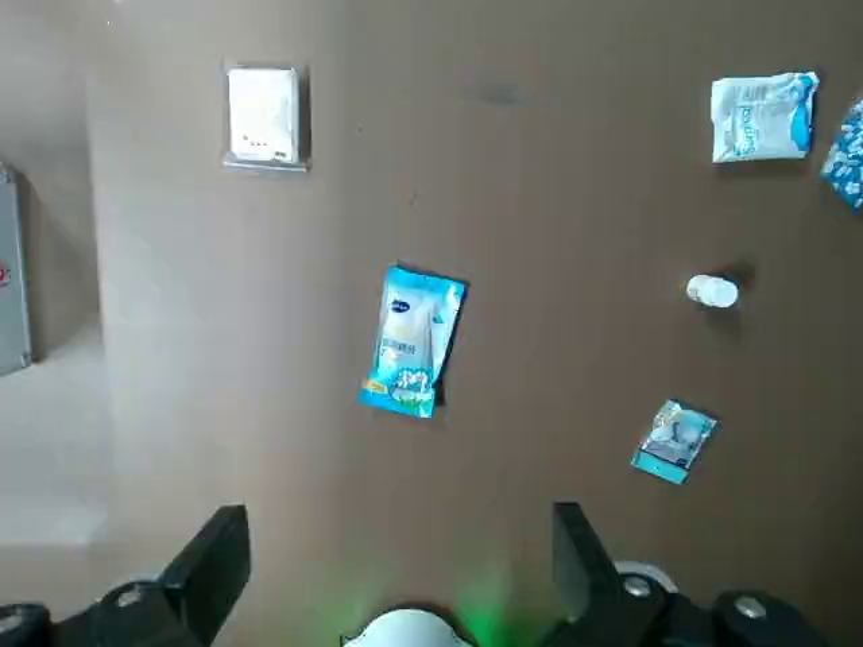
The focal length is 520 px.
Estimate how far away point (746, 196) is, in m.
0.61
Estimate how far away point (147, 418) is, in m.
0.67
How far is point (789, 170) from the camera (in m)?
0.60
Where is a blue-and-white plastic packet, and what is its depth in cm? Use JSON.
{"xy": [759, 113], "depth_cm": 58.3}
